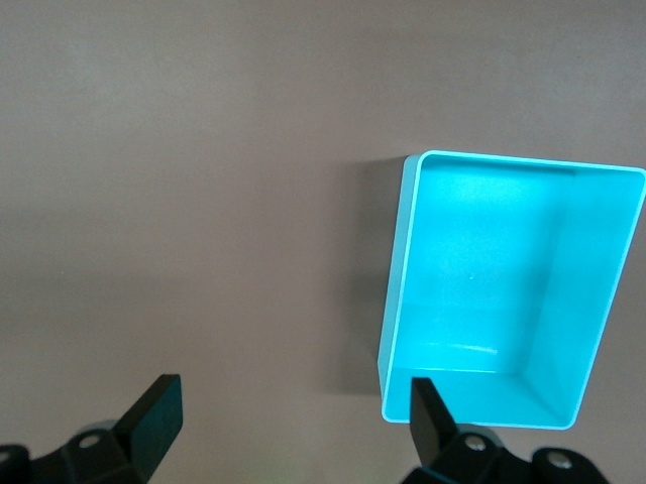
**How far do the arm's fingertips sit from the turquoise bin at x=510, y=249 (m)? Number only.**
0.441

